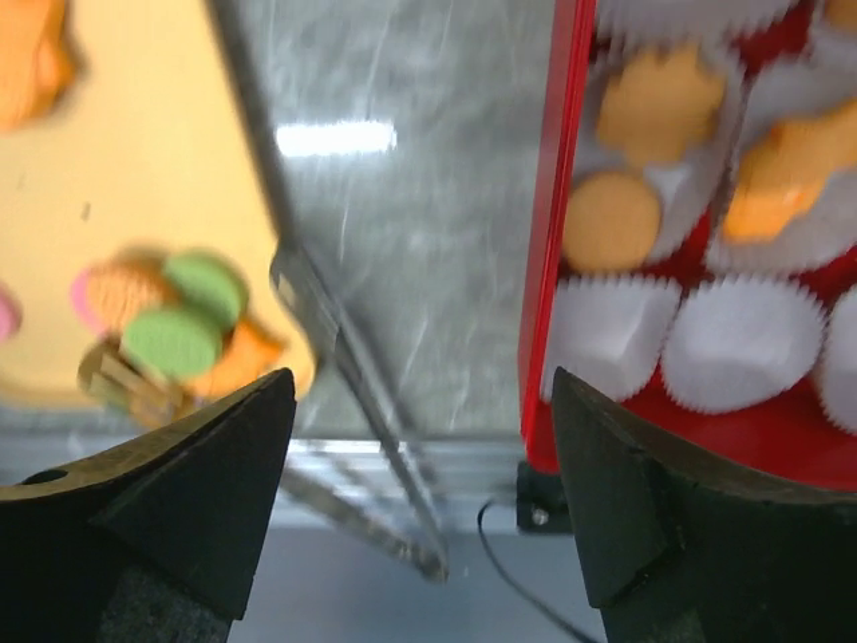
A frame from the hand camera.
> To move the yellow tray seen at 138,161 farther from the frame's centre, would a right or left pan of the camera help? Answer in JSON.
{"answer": "right"}
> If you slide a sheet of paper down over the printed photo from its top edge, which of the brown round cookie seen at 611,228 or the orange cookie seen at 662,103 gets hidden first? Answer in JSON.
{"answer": "the orange cookie"}
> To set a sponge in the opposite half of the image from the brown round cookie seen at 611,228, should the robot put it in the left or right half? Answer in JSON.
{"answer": "left"}
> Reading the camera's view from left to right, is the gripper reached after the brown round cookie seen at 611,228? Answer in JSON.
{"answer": "no"}
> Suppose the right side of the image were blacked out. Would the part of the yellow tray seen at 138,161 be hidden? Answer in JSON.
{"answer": "no"}
